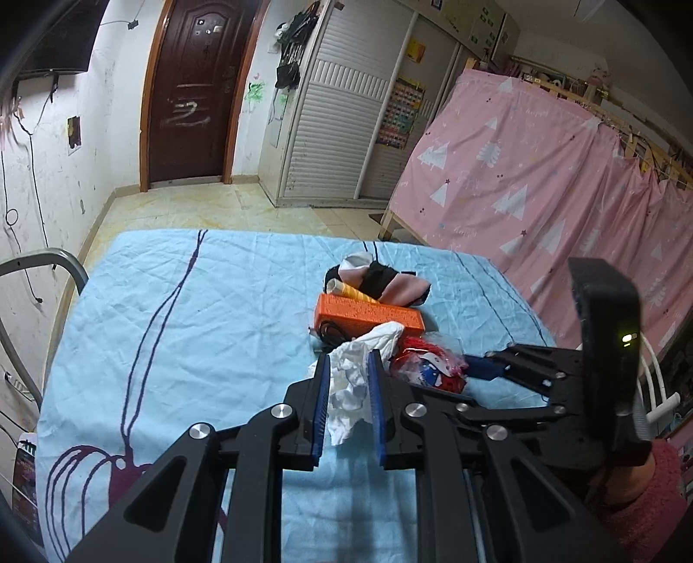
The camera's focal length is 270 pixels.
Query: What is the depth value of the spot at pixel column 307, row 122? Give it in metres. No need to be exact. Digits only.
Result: 1.6
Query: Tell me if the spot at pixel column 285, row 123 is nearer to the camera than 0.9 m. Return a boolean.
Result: false
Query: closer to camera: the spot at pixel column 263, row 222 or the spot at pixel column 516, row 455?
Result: spot at pixel column 516, row 455
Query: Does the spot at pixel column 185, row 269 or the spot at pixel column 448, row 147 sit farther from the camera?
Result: spot at pixel column 448, row 147
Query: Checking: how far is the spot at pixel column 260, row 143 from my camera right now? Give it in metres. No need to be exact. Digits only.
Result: 2.1
